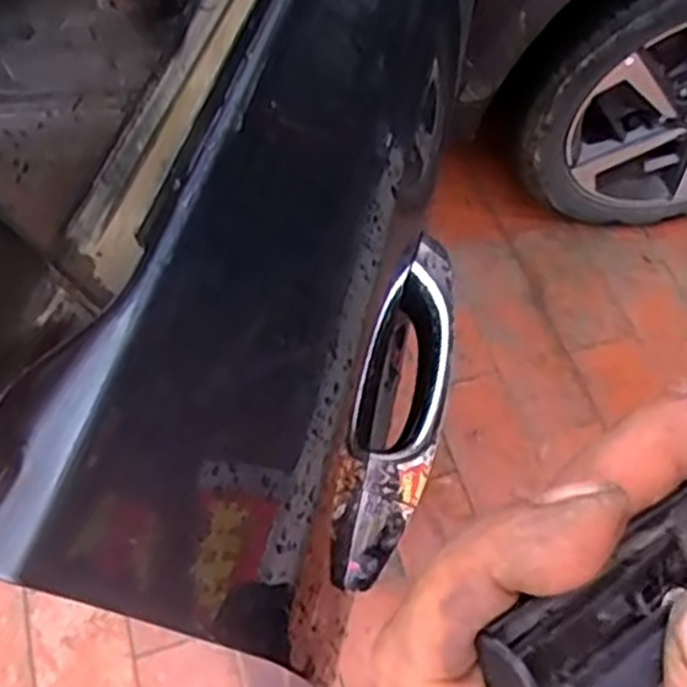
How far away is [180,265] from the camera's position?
0.275 m

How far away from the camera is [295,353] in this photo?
0.315m

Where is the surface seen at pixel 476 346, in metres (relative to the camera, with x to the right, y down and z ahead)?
(0.265, 0.006, 1.612)

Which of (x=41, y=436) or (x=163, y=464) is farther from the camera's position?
(x=163, y=464)

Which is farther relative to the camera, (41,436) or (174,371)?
(174,371)

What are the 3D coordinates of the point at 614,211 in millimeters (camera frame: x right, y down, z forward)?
(590, -288, 1749)

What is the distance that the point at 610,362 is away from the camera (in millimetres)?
1628

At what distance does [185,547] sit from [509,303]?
4.837ft

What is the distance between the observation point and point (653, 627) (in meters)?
0.139

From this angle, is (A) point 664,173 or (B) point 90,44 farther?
(A) point 664,173

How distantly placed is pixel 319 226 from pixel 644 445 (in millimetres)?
218

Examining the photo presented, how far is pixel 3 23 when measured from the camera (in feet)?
4.367

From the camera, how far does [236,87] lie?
318mm

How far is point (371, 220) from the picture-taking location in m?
0.378

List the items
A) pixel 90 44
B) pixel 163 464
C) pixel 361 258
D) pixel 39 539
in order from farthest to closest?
1. pixel 90 44
2. pixel 361 258
3. pixel 163 464
4. pixel 39 539

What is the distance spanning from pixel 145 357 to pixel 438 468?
1.249m

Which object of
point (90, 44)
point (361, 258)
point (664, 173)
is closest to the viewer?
point (361, 258)

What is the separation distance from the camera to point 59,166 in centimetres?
142.9

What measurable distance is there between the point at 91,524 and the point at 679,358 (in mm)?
1613

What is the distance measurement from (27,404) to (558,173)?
1487 millimetres

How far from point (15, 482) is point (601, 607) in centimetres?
15.7

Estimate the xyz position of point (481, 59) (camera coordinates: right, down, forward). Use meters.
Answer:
(0.223, -0.458, 1.290)

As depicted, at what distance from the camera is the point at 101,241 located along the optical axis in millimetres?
266
